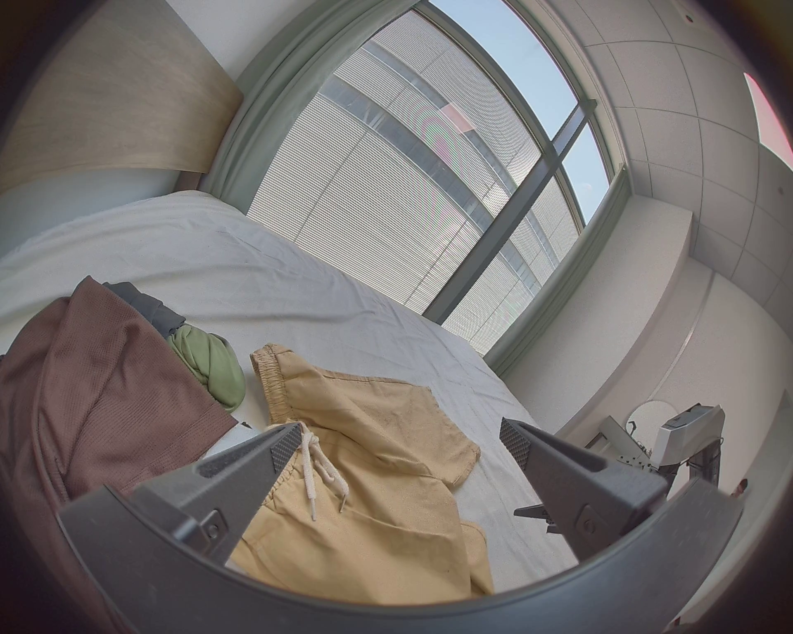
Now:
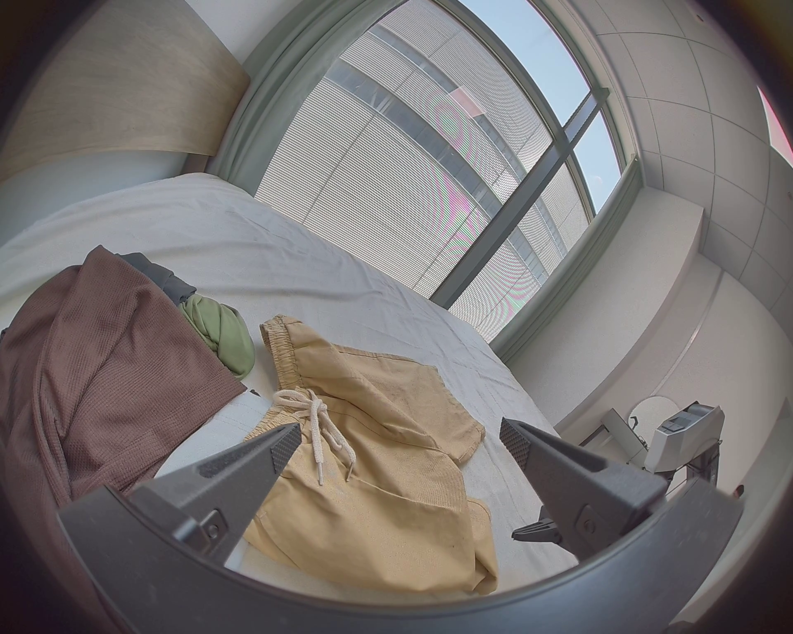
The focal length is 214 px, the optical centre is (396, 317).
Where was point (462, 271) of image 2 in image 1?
[455, 285]
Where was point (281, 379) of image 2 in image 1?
[272, 410]
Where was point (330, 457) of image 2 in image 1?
[322, 490]
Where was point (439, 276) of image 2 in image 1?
[432, 290]
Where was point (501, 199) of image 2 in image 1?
[492, 213]
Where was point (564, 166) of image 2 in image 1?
[553, 179]
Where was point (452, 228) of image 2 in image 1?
[444, 243]
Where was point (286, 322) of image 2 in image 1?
[276, 351]
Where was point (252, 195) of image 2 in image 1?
[244, 212]
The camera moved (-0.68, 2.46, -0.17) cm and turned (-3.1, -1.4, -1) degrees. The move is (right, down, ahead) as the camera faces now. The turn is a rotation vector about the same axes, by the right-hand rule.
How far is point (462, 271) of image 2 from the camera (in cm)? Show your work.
Same point in image 1: (455, 285)
Lens distortion: small
Corrected for the turn = (455, 285) rotated by (3.1, 1.4, 1) degrees = (462, 274)
Parallax in y = 274 - 271 = 3 px, too small to triangulate
Depth: about 146.7 cm
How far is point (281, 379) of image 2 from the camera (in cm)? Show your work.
Same point in image 1: (272, 410)
Lens distortion: too large to triangulate
Depth: about 25.1 cm
